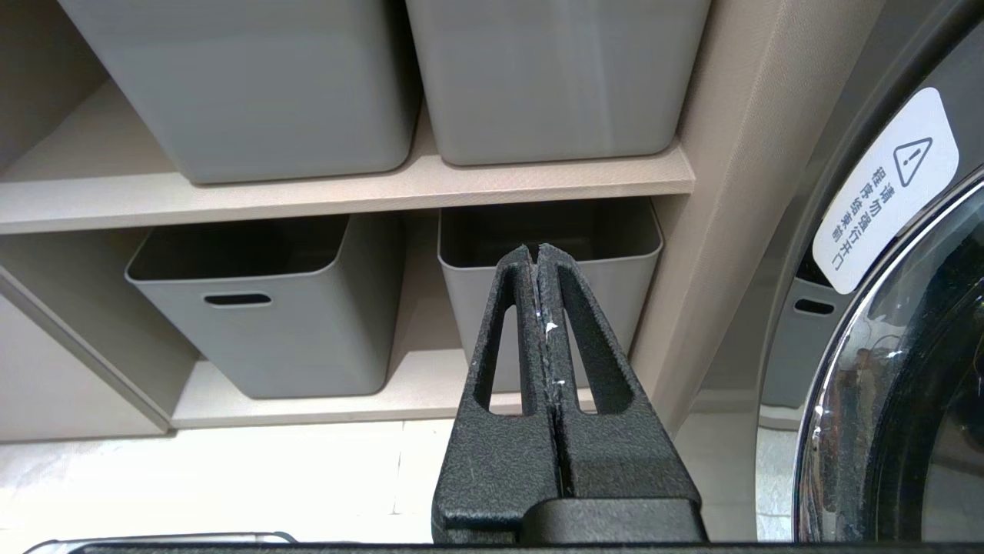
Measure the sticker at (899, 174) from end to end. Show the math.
Physical size ≈ 8.9 cm
Edges: (819, 265), (948, 120)
Size in the image = √((948 − 819)² + (265 − 120)²) = 194 px
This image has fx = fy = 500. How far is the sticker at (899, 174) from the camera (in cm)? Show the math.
Depth = focal length × physical size / size in the image = 500 × 8.9 / 194 = 22.9 cm
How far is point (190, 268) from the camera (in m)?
0.66
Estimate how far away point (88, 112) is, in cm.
61.3
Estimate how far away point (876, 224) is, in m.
0.23
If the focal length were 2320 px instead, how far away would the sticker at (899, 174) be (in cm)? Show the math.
Depth = focal length × physical size / size in the image = 2320 × 8.9 / 194 = 106.4 cm
